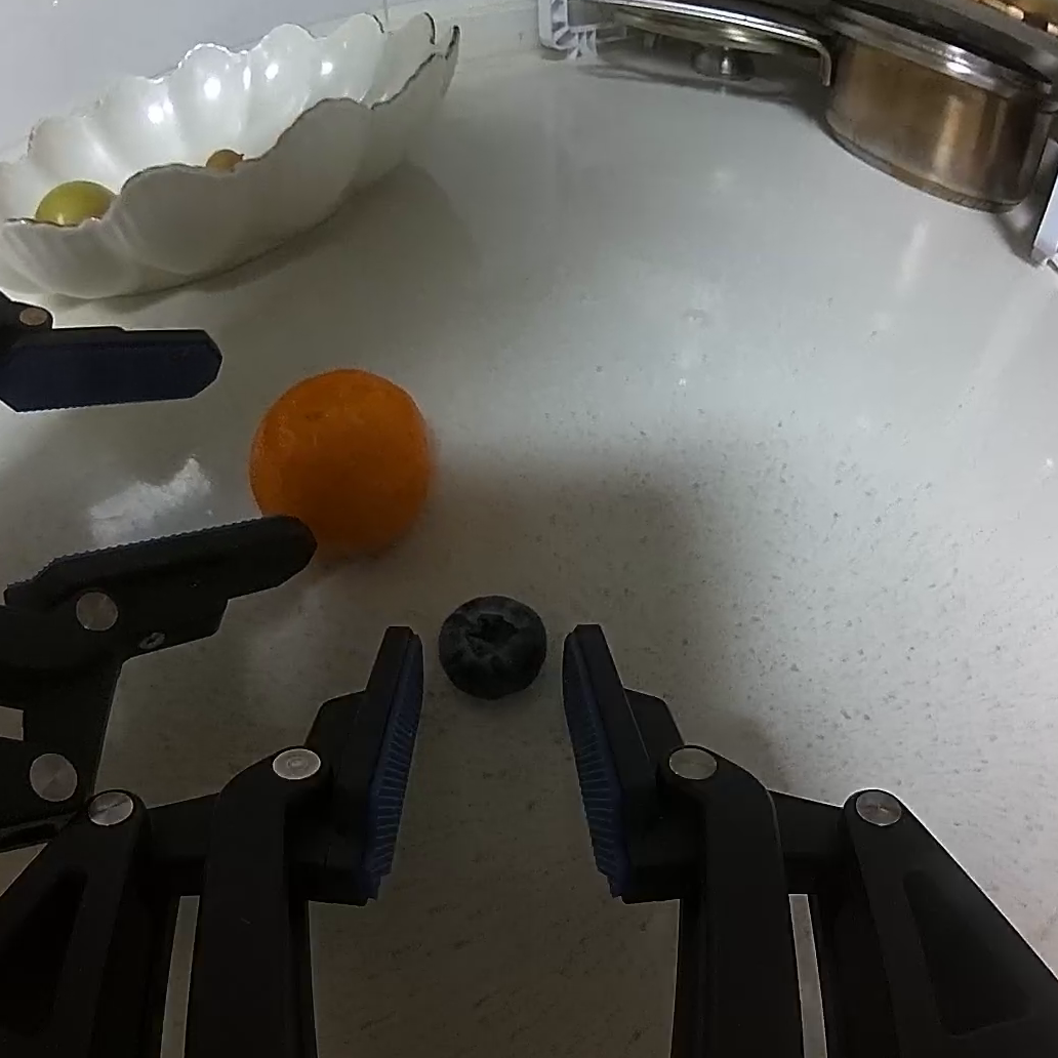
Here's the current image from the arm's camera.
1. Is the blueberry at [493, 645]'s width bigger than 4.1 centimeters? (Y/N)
N
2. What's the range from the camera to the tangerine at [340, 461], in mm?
136
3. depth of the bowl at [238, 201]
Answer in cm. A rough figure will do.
20
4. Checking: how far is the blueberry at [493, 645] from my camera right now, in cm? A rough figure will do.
12
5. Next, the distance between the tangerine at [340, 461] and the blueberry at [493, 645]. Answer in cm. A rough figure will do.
5
